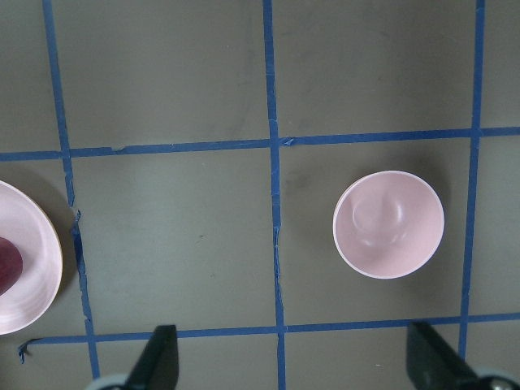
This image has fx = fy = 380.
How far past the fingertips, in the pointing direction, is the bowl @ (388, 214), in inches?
11.6 inches from the fingertips.
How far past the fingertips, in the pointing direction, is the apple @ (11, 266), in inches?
10.5 inches from the fingertips.
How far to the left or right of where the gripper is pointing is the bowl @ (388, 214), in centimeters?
About 13.7 centimeters to the right.
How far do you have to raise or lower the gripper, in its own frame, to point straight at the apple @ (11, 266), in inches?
It's 2.0 inches down.
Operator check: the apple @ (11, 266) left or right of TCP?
Left for the apple @ (11, 266).
